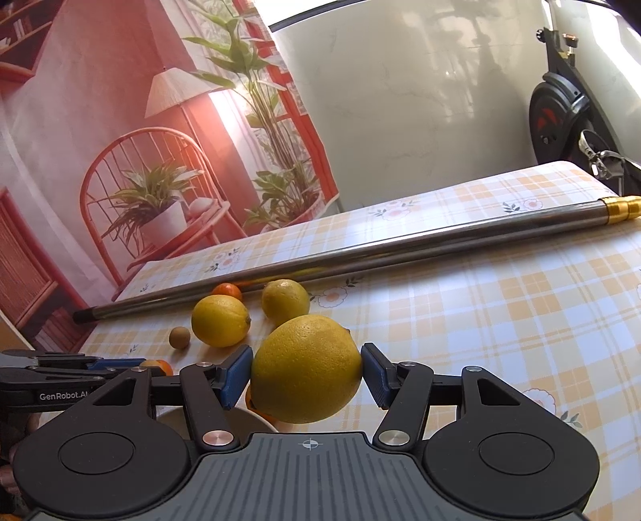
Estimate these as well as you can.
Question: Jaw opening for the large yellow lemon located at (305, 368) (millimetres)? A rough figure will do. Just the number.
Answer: 46

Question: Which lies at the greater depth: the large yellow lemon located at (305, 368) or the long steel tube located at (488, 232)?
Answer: long steel tube

